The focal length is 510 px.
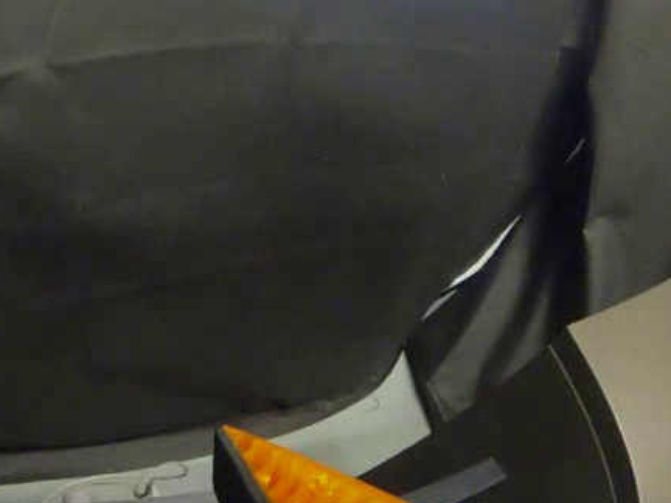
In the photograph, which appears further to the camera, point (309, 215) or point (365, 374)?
point (365, 374)

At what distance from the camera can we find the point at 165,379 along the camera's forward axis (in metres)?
0.866

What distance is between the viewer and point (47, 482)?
80.5 cm

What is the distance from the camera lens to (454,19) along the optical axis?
67.0 cm

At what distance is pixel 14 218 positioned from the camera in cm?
48.8

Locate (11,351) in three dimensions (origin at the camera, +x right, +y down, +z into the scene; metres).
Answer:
(-0.449, 0.175, 0.607)

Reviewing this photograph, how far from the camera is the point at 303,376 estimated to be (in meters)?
1.144

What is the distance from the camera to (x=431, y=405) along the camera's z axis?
143.5 centimetres

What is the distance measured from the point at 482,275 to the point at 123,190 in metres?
1.066

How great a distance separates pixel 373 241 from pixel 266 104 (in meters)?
0.387

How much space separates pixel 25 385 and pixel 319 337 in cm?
58.5

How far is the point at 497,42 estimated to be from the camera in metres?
0.744

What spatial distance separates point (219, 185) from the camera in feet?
2.104

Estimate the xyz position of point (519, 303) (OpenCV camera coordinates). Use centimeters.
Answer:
(52.1, 15.6, 132.2)

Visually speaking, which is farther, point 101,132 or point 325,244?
point 325,244

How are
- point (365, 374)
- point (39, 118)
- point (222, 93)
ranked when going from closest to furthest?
point (39, 118)
point (222, 93)
point (365, 374)

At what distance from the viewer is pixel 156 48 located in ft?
1.548

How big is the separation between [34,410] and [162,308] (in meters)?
0.319

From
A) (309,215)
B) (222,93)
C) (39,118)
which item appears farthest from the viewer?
(309,215)

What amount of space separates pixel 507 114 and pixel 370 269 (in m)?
0.419

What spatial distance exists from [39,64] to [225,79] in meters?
0.216

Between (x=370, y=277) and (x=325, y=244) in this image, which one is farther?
(x=370, y=277)

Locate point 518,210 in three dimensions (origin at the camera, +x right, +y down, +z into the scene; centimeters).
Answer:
(45.0, -10.0, 116.0)
